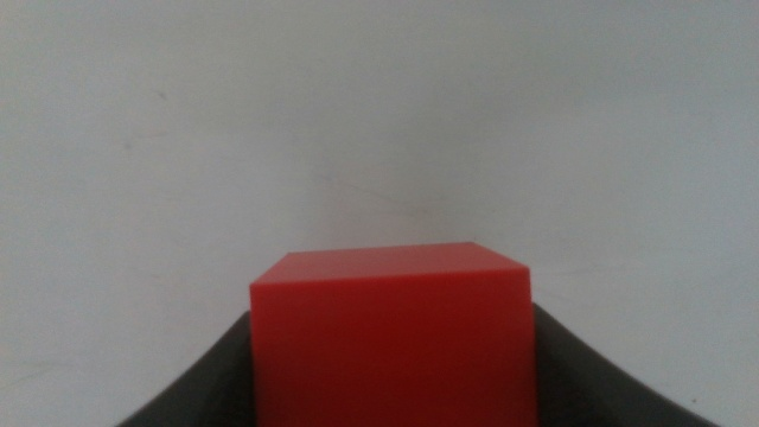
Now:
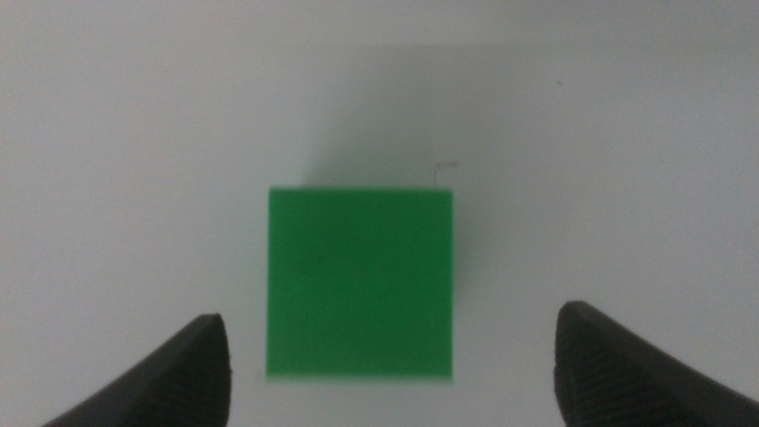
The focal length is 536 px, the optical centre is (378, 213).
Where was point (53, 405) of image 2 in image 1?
out of view
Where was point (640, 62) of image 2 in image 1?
out of view
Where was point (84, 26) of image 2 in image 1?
out of view
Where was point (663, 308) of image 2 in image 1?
out of view
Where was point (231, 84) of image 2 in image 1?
out of view
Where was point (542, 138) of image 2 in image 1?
out of view
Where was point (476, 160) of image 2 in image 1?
out of view
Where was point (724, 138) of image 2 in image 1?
out of view
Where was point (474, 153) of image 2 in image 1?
out of view
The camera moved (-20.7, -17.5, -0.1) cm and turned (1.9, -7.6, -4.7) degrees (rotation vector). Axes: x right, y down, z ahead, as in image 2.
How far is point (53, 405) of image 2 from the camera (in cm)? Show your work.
Same point in image 1: out of view, so can't triangulate
Estimated depth: about 19.0 cm
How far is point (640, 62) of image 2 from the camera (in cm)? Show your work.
Same point in image 1: out of view, so can't triangulate
Estimated depth: about 19.3 cm
